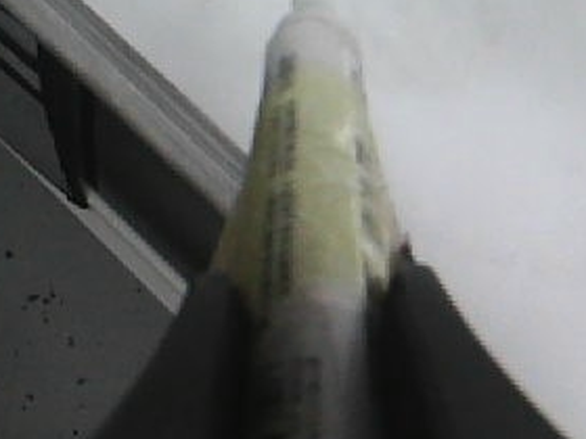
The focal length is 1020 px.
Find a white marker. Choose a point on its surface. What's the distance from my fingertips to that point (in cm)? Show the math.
Where the fingertips would meet: at (319, 350), depth ≈ 11.7 cm
White marker: at (308, 249), depth ≈ 11.3 cm
Forward = object depth - fingertip depth = 11.3 - 11.7 = -0.4 cm
Right of the fingertips ≈ -0.1 cm
Down from the fingertips ≈ -1.2 cm
Total distance = √(forward² + right² + down²) = √((-0.4)² + (-0.1)² + (-1.2)²) = 1.3 cm
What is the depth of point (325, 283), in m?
0.108
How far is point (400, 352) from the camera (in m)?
0.093
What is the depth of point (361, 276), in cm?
11.1
